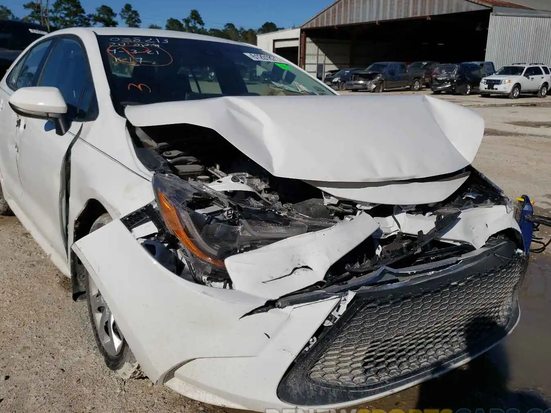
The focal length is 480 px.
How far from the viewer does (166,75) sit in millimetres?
3049

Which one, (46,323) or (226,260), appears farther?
(46,323)

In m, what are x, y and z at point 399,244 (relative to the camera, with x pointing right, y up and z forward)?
(0.54, -0.17, 2.10)

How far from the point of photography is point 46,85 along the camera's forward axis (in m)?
3.40

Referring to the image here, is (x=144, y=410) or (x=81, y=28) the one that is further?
(x=81, y=28)

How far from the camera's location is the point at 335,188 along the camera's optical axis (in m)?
2.09

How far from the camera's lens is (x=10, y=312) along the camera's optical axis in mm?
3009

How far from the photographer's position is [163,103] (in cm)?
234

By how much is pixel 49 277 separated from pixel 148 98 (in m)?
1.60

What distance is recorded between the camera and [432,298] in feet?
6.25

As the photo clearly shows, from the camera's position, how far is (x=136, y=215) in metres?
2.02

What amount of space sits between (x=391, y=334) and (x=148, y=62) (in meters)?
2.21

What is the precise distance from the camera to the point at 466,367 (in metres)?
2.65

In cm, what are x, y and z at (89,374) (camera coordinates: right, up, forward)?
(-94, -85, 245)

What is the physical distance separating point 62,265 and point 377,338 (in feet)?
6.36

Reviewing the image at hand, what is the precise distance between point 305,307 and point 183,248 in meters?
0.53

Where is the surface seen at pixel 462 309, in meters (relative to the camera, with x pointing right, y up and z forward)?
(0.81, -0.45, 2.09)

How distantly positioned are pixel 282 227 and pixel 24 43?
8.00 m

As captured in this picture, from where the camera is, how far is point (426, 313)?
76.0 inches

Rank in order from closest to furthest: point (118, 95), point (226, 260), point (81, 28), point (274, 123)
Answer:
point (226, 260), point (274, 123), point (118, 95), point (81, 28)

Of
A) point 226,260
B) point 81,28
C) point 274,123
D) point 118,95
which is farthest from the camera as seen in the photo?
point 81,28

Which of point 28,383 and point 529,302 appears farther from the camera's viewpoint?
point 529,302

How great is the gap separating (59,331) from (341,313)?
1.90m
